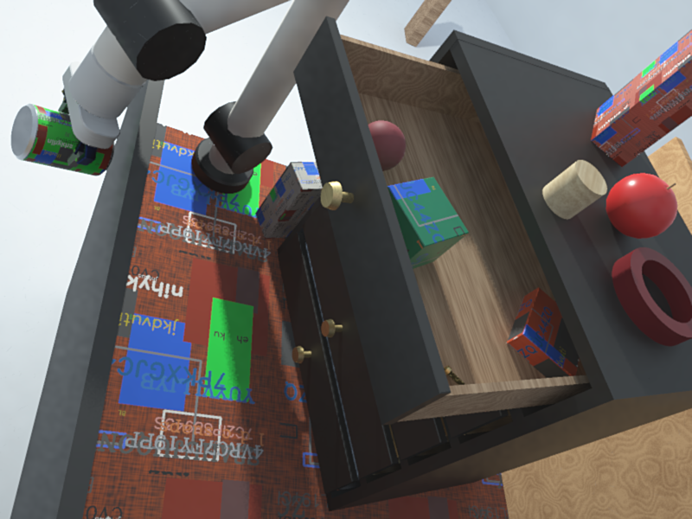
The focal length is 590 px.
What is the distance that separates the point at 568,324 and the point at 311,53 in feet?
1.33

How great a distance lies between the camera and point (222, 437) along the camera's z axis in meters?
0.91

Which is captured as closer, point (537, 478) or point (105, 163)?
point (105, 163)

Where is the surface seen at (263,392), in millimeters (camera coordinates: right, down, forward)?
(-137, 220, 980)

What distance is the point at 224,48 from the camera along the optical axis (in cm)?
259.4

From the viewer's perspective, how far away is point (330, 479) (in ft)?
2.99

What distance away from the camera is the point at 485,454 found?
2.310 feet

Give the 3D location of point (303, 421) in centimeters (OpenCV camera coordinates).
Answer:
(-7.2, 27.1, 98.9)

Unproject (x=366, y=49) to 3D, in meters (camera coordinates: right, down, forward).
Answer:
(0.024, -0.246, 0.695)

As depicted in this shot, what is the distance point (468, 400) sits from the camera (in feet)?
1.73

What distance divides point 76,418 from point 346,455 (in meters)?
0.45

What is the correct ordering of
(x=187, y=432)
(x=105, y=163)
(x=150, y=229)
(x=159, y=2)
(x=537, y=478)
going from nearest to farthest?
(x=159, y=2)
(x=105, y=163)
(x=187, y=432)
(x=150, y=229)
(x=537, y=478)

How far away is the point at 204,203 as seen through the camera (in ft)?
3.65

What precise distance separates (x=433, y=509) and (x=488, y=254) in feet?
1.76

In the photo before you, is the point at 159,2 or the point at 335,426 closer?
the point at 159,2

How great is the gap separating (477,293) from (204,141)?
0.69m

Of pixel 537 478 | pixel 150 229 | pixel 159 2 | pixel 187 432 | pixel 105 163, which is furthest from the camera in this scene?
pixel 537 478

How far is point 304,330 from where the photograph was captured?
3.314 feet

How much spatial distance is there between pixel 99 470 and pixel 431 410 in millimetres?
516

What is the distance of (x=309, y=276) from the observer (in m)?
1.01

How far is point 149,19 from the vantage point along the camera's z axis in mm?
639

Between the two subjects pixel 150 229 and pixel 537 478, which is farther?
pixel 537 478

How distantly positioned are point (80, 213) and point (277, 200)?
3.434ft
